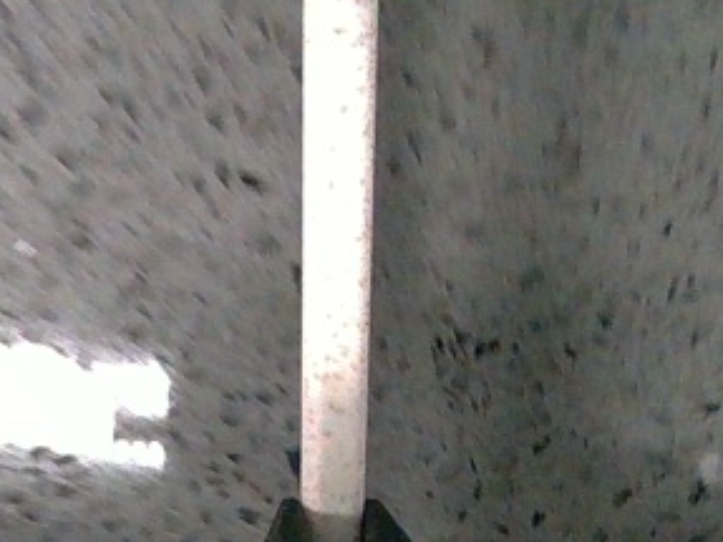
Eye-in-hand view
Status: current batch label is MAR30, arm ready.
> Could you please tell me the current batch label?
MAR30
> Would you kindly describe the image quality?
Blurry and grainy, with a bright glare at left
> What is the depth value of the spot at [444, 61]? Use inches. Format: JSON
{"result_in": 5}
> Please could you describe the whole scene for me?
A long, pale strip with small reddish-brown specks runs from the top of the view down to two dark tips at the bottom edge. Behind it is a grey surface with dark speckles, and a bright white patch of glare shows on the left.
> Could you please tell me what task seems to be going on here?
Possibly gripping a long, pale strip
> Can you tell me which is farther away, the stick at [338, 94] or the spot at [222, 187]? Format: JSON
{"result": "spot at [222, 187]"}
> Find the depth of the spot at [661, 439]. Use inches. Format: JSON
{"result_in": 5}
